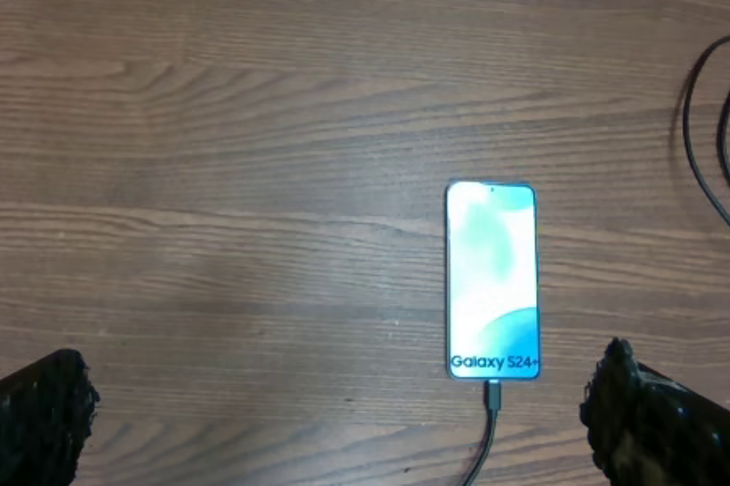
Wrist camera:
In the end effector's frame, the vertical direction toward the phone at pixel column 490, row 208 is down.
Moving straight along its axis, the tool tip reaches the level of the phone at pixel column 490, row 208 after 32 centimeters.
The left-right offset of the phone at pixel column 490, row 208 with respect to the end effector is 12 centimeters to the right.
